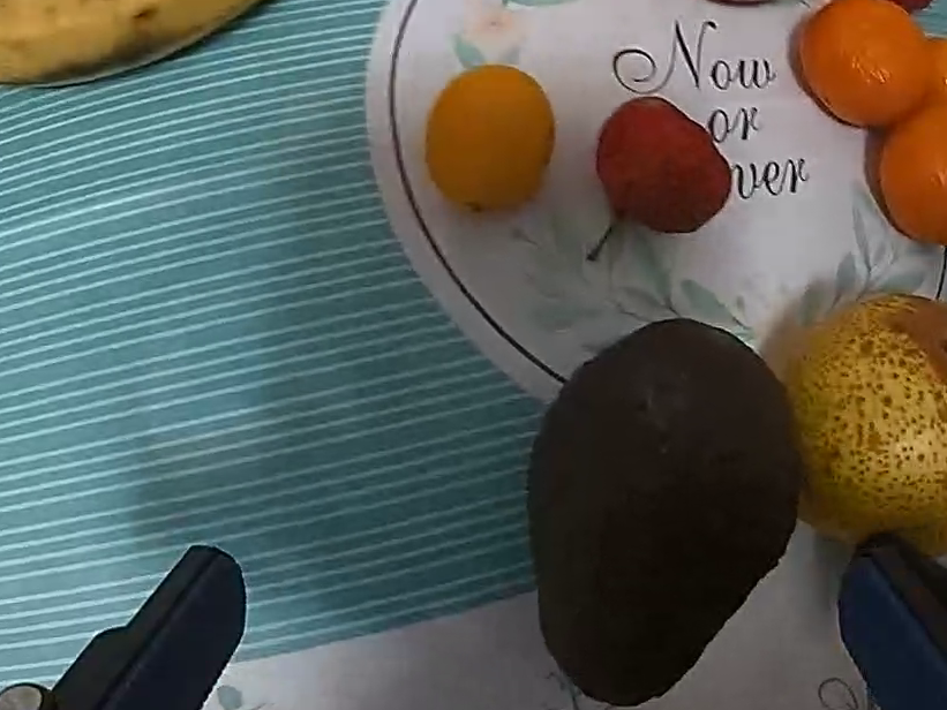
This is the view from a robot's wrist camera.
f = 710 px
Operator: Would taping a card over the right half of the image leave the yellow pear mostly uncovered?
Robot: No.
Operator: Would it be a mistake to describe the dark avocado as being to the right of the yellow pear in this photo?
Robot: Yes.
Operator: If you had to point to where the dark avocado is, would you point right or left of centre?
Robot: Right.
